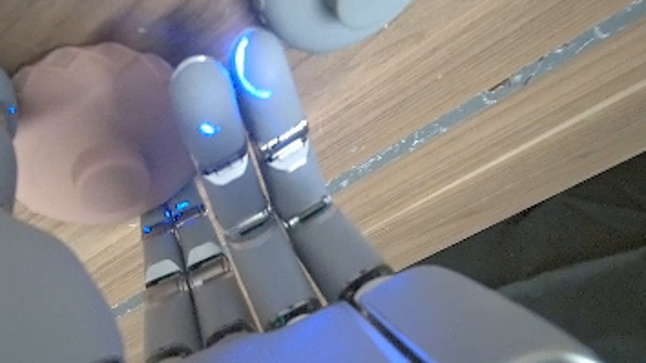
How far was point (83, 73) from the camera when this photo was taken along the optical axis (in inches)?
4.12

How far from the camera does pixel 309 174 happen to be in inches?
4.71

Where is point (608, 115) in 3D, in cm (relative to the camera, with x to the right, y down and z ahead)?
(17.0, -3.4, 31.6)

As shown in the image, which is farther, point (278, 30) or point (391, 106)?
point (391, 106)

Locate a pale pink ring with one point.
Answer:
(92, 159)

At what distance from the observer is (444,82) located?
20.3cm

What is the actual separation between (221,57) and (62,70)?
48 mm

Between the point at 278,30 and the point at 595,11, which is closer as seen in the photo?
the point at 278,30

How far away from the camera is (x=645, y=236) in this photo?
0.471m

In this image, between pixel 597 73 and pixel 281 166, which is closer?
pixel 281 166

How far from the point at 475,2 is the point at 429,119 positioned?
5.6cm

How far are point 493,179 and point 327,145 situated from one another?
0.164 m

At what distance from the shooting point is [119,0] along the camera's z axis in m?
0.102

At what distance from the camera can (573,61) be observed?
241mm

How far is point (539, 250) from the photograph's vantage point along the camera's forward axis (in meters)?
0.484

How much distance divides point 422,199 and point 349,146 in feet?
0.340

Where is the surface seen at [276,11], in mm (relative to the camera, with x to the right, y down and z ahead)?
(-14, -42, 118)

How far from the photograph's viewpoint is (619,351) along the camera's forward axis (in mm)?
427
